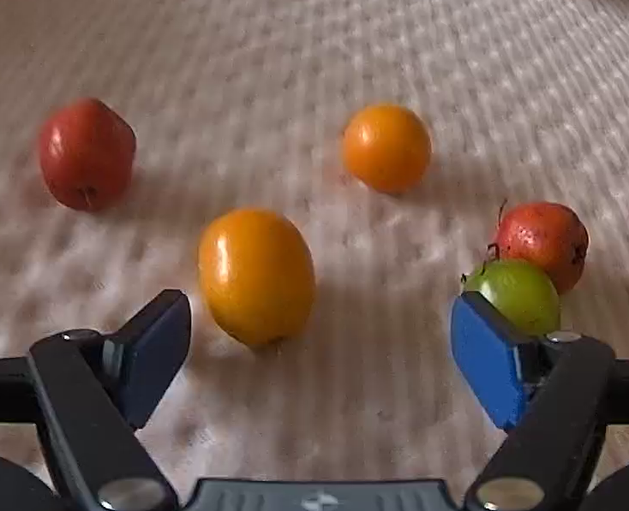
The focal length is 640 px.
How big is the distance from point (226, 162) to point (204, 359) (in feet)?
0.277

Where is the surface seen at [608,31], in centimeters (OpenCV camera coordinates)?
(19.1, -13.9, 36.3)

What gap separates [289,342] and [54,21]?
207 mm

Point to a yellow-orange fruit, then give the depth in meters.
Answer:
(256,276), 0.160 meters

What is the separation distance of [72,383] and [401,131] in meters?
0.153

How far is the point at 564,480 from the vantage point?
67 millimetres

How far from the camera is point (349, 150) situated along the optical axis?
0.217 m

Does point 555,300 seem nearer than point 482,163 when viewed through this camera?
Yes

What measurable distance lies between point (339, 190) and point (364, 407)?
8.6cm

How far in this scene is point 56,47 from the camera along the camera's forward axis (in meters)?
0.264

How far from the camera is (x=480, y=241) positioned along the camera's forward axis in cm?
21.7

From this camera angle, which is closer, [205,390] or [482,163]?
[205,390]

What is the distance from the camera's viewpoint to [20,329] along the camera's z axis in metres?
0.164

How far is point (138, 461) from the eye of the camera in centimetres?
7.1

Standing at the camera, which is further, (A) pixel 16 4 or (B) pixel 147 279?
(A) pixel 16 4

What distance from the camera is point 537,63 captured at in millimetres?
316

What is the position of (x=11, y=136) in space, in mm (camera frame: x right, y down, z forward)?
(-114, -41, 219)

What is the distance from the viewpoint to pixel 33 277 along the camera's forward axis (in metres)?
0.178
